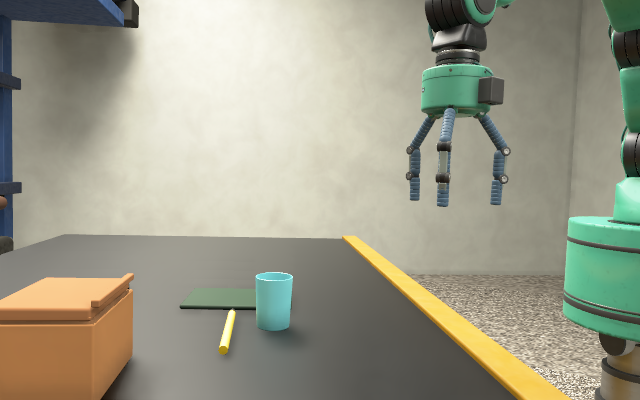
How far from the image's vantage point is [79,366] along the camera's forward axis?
0.533 metres

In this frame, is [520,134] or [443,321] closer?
[443,321]

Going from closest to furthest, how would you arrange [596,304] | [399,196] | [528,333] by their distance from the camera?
[596,304]
[528,333]
[399,196]

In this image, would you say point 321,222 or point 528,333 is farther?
point 321,222

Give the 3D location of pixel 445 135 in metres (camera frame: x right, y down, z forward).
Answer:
(0.169, -0.087, 0.638)

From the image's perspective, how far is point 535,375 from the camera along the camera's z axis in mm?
649

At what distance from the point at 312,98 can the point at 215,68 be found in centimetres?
106.4

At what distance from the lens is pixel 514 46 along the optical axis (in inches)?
209.44

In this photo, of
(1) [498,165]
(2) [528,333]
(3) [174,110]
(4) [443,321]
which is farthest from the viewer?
(3) [174,110]

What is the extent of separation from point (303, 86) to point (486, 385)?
470.7 centimetres

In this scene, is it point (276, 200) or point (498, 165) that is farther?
point (276, 200)

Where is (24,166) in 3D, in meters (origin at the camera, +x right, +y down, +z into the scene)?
(-3.010, -0.341, 4.833)

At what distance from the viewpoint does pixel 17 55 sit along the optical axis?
475.9cm

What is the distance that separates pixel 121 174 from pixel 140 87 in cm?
92.3

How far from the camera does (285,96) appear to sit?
5.076 m

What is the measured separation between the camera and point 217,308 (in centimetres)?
93.1

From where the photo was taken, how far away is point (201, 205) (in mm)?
5053

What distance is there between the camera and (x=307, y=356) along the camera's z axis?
0.715 metres

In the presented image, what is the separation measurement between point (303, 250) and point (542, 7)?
5043 millimetres

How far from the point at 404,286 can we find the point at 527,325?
295.5cm

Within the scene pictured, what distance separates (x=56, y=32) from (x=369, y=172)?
11.545 ft

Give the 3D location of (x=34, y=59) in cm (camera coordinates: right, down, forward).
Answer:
(-287.6, -141.5, 477.9)

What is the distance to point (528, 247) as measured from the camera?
18.019 ft
